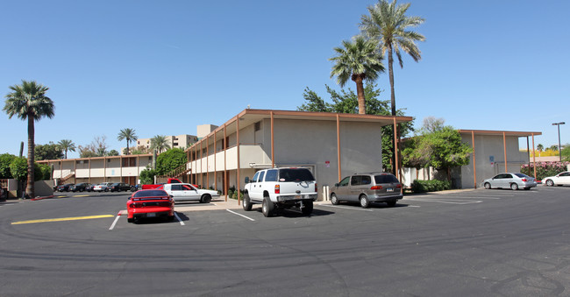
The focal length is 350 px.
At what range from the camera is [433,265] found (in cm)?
640

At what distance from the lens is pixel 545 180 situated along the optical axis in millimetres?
31672

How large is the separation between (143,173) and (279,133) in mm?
41794

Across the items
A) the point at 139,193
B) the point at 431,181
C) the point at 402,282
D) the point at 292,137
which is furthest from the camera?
the point at 431,181

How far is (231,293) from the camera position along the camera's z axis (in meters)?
5.11

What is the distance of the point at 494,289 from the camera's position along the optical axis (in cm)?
507

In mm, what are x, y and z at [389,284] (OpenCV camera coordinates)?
(1630, 2115, 5410)

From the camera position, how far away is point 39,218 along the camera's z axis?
16.4 m

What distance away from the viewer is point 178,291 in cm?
530

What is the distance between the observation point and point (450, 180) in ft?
104

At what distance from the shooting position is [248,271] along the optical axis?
6355mm

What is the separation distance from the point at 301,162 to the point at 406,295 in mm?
18568

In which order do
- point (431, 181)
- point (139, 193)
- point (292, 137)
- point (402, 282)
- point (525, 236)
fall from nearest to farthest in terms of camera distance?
point (402, 282), point (525, 236), point (139, 193), point (292, 137), point (431, 181)

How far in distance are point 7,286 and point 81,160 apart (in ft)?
250

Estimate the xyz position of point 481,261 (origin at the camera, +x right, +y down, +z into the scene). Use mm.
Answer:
(3757, 2159, 6637)

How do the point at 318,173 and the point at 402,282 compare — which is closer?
the point at 402,282

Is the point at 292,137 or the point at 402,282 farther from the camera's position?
the point at 292,137

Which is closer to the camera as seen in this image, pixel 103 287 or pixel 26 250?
pixel 103 287

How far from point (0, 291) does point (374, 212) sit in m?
12.9

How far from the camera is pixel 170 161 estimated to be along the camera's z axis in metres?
54.7

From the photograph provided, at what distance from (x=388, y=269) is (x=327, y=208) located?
1187cm

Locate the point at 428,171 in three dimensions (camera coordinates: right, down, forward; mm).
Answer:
(14057, 2235, 34094)

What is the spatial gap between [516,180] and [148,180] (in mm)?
50077
